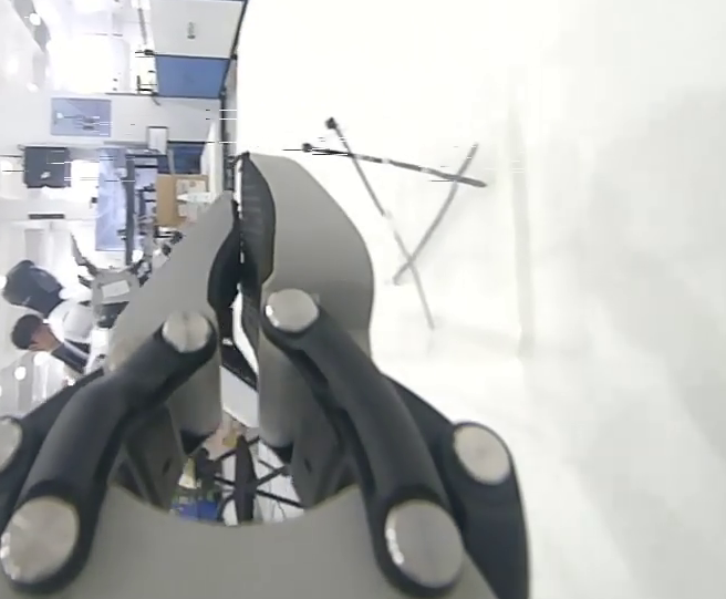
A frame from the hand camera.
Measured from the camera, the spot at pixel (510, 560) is 74 millimetres away.
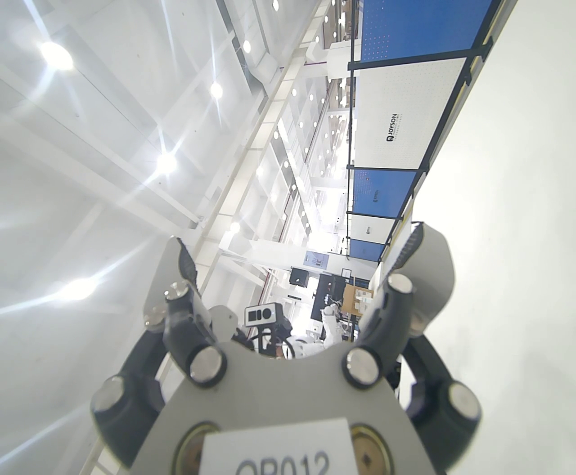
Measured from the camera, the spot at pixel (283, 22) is 4720 millimetres away.
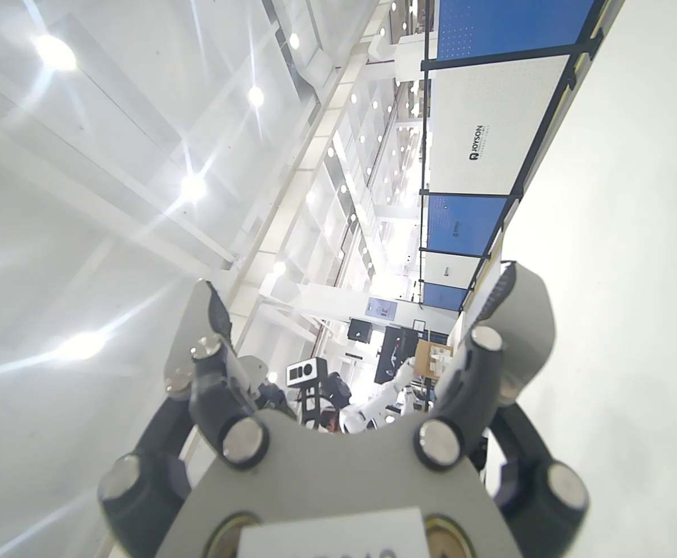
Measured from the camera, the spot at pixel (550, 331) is 77 millimetres away.
